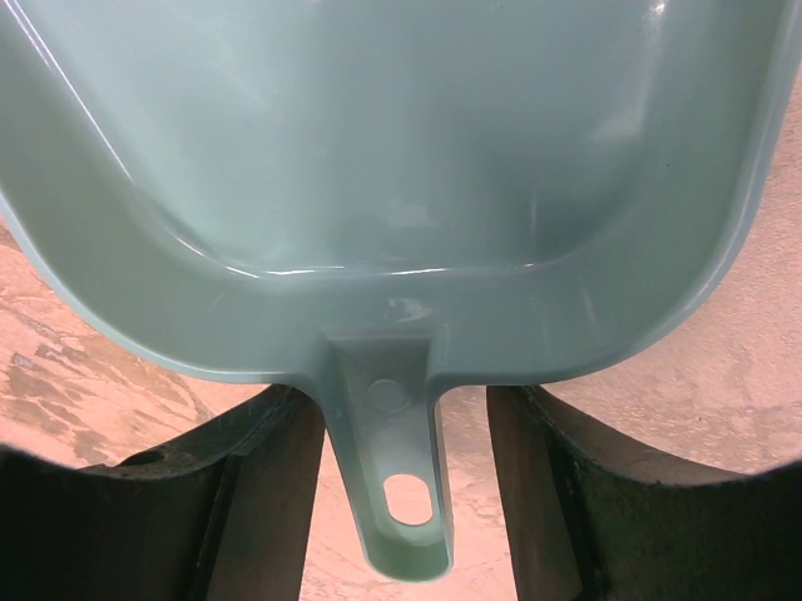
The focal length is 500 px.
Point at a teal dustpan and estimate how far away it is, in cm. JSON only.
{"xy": [377, 207], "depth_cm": 11.7}
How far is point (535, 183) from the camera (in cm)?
10.9
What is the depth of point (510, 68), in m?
0.09
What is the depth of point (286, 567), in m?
0.10
